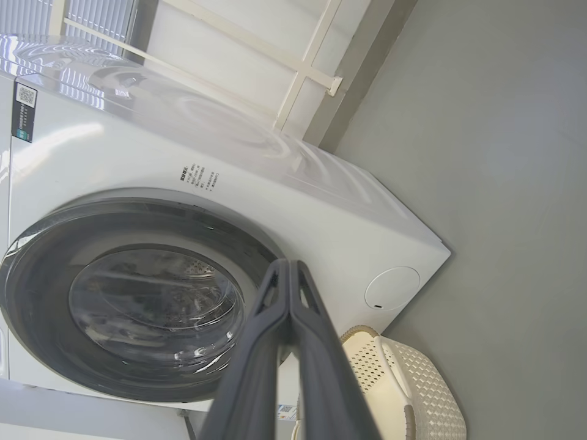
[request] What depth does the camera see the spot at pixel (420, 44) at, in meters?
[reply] 0.901 m from the camera.
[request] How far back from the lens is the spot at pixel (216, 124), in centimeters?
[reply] 51.0 cm, roughly.
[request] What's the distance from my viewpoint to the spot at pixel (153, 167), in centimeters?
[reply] That's 37.4 cm.
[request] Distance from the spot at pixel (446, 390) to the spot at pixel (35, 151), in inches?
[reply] About 25.1 in.
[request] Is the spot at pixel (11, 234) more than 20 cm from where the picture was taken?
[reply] Yes.
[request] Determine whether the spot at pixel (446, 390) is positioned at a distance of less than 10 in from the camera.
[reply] No.
